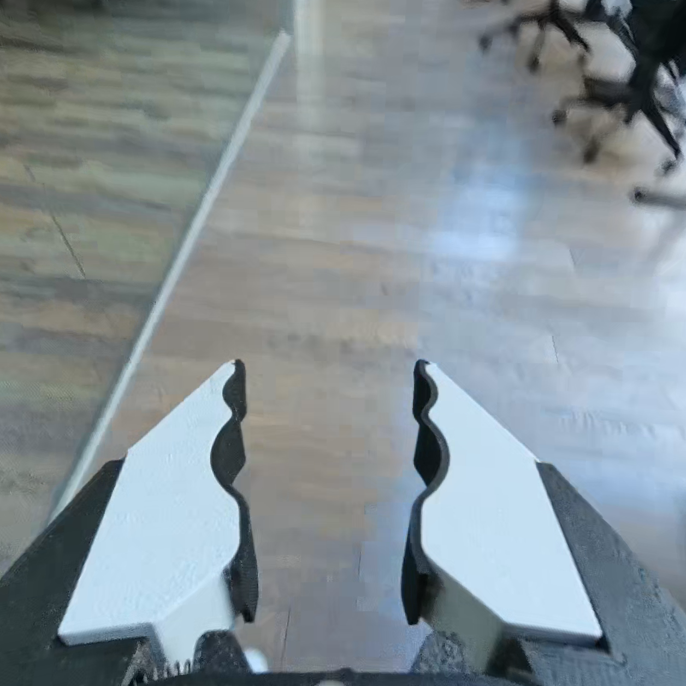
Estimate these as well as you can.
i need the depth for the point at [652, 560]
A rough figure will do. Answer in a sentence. The camera is 108 centimeters from the point at [652, 560].
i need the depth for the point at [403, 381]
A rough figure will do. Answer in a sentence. The camera is 141 centimeters from the point at [403, 381].
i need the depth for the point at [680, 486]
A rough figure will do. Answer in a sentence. The camera is 122 centimeters from the point at [680, 486].
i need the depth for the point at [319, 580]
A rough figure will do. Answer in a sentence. The camera is 98 centimeters from the point at [319, 580].
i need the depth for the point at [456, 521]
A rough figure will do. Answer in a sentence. The camera is 7 centimeters from the point at [456, 521].
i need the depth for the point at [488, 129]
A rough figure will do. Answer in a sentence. The camera is 255 centimeters from the point at [488, 129].
